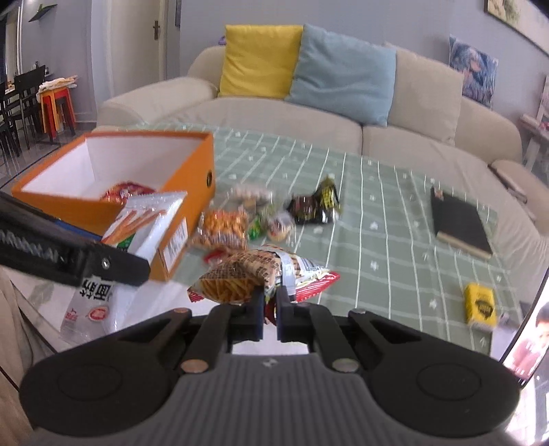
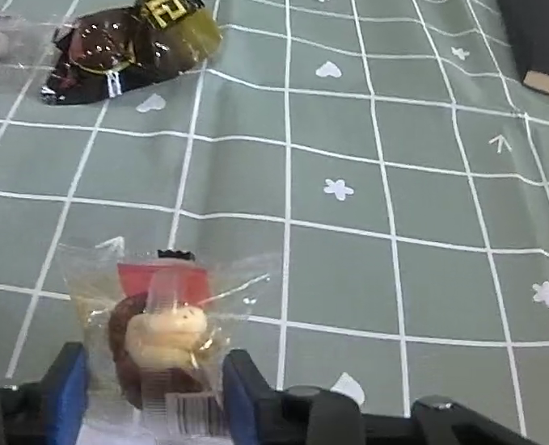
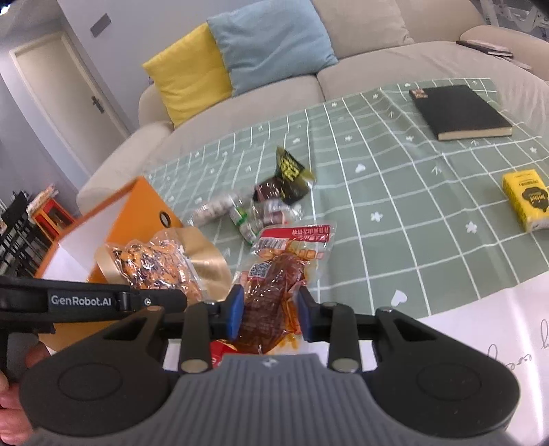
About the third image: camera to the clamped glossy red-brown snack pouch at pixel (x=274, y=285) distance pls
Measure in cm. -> 14.7
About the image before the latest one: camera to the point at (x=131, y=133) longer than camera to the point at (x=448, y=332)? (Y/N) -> Y
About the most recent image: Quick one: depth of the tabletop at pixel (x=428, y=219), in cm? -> 23.0
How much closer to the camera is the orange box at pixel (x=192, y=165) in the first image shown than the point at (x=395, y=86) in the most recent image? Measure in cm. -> 14.5
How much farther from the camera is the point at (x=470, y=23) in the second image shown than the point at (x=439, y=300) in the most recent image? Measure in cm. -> 23.4
